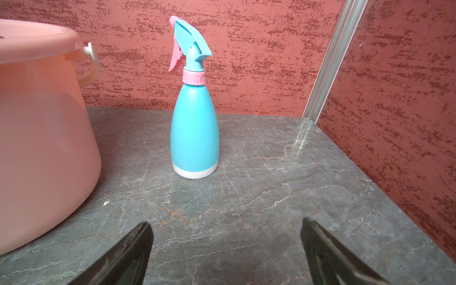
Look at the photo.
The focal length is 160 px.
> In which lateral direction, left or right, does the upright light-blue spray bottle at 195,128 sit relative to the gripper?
Left, I think.
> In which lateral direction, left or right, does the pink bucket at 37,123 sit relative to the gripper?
Left, I think.
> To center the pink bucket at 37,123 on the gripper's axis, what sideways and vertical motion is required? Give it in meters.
The gripper should go 0.160 m to the left and 0.039 m up.
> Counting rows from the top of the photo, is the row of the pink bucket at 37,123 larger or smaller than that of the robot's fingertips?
The row number is smaller for the pink bucket at 37,123.
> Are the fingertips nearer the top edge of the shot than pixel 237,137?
No.
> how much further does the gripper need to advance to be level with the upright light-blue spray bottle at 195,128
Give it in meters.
Roughly 0.144 m ahead of the tips.
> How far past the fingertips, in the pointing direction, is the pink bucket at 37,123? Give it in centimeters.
6.2 cm ahead.
